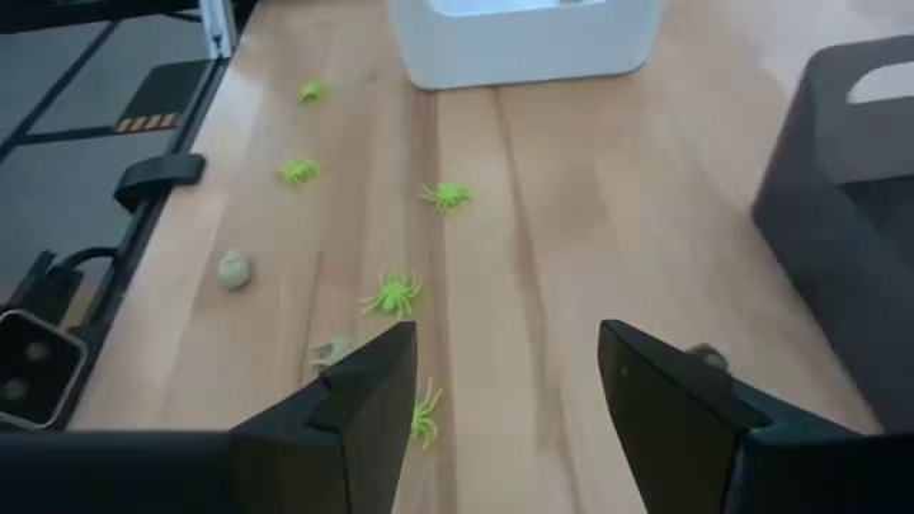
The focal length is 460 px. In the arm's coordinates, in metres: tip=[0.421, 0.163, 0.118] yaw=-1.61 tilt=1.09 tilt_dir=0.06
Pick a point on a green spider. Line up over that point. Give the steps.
Green spider: pixel (397, 287)
Going straight down, the gripper lands at: (533, 469)
Gap right in the picture ≈ -0.062 m
Gap up in the picture ≈ 0.089 m
Picture right, in the arm's axes = (cos(yaw), sin(yaw)) = (cos(-1.61), sin(-1.61)) = (-0.039, -0.999)
Picture up, in the arm's axes = (-sin(yaw), cos(yaw)) = (0.999, -0.039)
Move = gap right * picture right + gap up * picture up = -0.062 * (-0.039, -0.999) + 0.089 * (0.999, -0.039) = (0.091, 0.058) m
Goal = tip + move = (0.421, 0.163) + (0.091, 0.058) = (0.512, 0.221) m
Distance to move = sqrt(0.091^2 + 0.058^2) = 0.108 m
Lined up before moving (within 0.02 m)? 0.108 >= 0.02, so no
